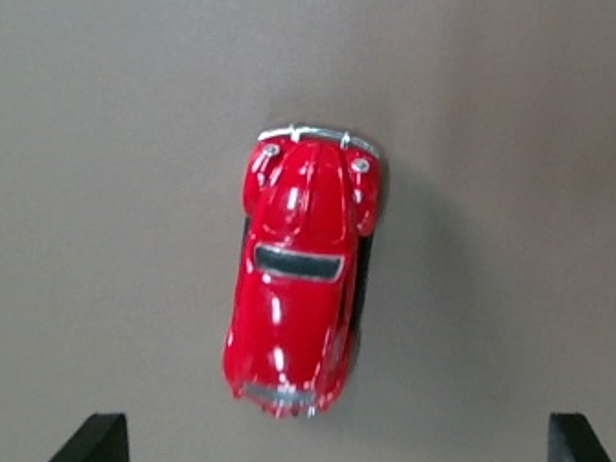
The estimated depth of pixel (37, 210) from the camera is 11.1 inches.
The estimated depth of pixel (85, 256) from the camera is 11.3 inches.
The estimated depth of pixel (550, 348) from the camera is 11.0 inches.
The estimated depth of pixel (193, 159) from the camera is 10.6 inches.
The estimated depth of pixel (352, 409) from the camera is 11.8 inches.
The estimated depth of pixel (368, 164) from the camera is 9.3 inches.
